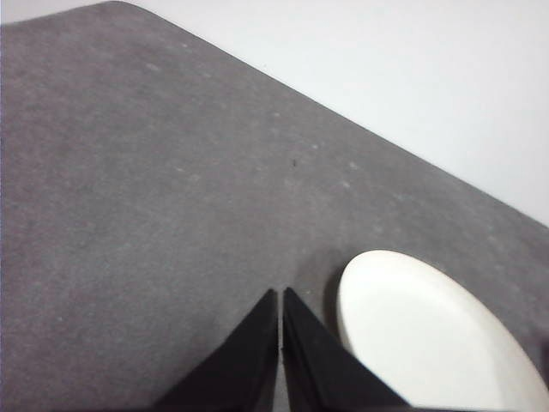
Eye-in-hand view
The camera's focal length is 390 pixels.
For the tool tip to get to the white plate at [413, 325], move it 11.5cm to the right, 14.9cm down and 18.2cm forward.
